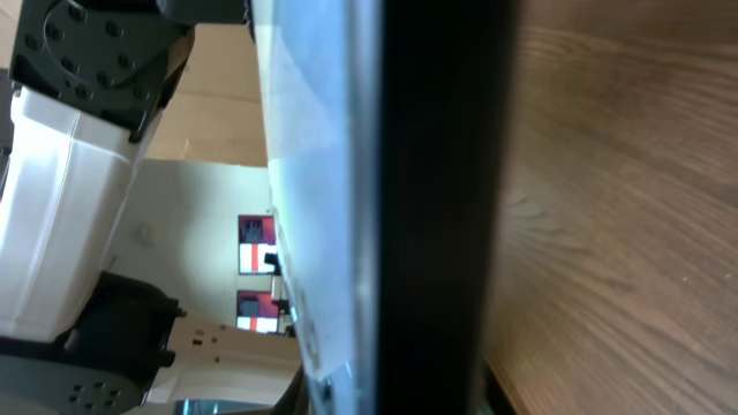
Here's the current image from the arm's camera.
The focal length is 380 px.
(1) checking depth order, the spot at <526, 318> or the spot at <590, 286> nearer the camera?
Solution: spot at <590, 286>
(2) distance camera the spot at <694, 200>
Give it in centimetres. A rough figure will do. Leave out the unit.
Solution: 23
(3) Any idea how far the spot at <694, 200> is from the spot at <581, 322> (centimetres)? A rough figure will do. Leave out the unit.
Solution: 13
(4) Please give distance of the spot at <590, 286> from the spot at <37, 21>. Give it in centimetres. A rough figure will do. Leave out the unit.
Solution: 39
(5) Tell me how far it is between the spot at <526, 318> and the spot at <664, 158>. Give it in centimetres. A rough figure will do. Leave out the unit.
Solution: 20
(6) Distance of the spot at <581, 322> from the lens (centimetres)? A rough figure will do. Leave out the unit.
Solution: 31
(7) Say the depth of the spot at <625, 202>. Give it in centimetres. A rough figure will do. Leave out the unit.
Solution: 28
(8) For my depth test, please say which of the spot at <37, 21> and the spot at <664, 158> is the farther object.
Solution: spot at <664, 158>
